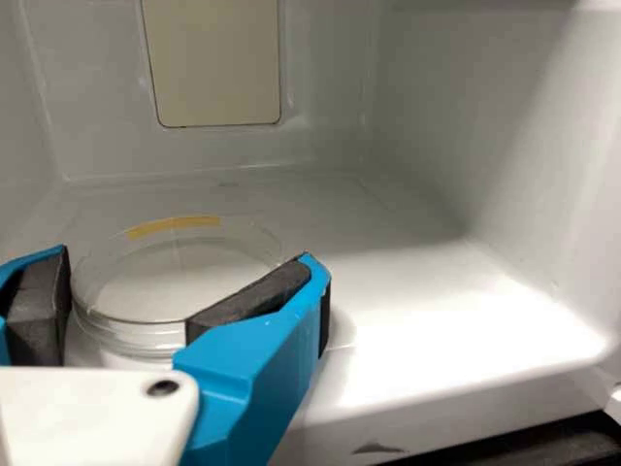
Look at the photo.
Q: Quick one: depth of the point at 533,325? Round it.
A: Approximately 20 cm.
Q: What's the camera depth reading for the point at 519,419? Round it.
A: Approximately 19 cm.
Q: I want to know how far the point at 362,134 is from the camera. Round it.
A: Approximately 38 cm.
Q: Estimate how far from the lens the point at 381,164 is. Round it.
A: Approximately 37 cm.
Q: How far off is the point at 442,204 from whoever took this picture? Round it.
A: Approximately 29 cm.
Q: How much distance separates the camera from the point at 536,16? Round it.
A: Approximately 20 cm.
